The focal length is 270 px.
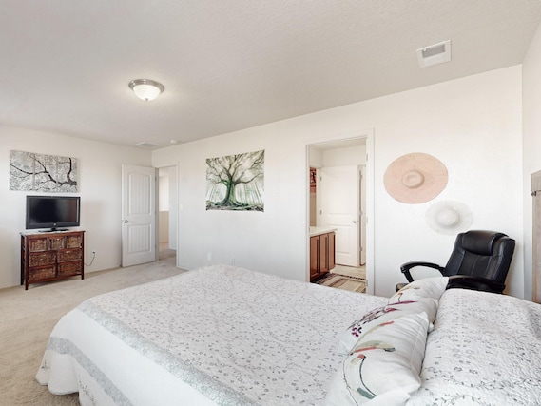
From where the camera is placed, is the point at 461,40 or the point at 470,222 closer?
the point at 461,40

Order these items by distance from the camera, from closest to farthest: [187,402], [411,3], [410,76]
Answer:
[187,402] → [411,3] → [410,76]

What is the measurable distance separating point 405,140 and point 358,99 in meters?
0.70

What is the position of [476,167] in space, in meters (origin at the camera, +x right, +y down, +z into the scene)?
(1.92, -0.33, 2.59)

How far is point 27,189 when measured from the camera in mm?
4086

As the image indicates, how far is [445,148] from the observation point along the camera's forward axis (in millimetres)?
2723

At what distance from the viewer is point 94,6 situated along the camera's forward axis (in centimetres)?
154

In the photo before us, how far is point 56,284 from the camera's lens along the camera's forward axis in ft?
13.3

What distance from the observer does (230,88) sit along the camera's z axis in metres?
2.75

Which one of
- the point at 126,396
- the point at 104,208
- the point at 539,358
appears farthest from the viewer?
the point at 104,208

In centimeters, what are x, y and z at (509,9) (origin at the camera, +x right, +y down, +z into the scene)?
(148, -120, 173)

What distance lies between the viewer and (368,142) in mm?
3144

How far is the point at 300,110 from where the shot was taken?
3.48 m

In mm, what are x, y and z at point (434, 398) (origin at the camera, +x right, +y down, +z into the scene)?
(398, 476, 669)

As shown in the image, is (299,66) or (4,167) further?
(4,167)

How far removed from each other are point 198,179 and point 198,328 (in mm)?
3843

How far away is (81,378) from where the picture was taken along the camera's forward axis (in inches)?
60.3

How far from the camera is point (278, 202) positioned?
12.9ft

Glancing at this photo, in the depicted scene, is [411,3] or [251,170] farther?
[251,170]

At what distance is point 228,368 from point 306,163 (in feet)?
9.69

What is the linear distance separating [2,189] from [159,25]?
406cm

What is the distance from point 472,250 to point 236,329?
217cm

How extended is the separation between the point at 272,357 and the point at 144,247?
17.0 feet
